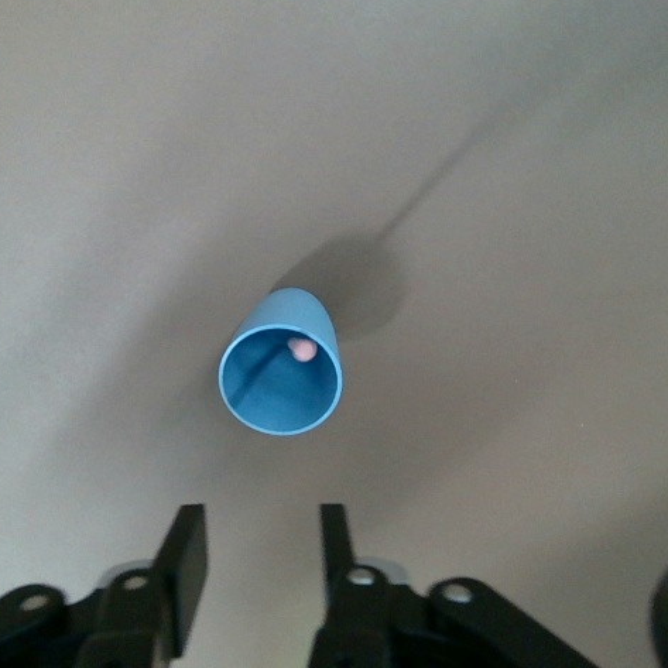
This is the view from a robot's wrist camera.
Question: The cup at <280, 365>: how far above or below the gripper axis, as the wrist camera sees it?
Answer: The up/down offset of the cup at <280, 365> from the tool axis, in the gripper frame, is 0.3in up.

Question: how far ahead along the gripper direction is the cup at <280, 365>
Answer: The along-axis distance from the fingertips to the cup at <280, 365> works out to 9.5in.

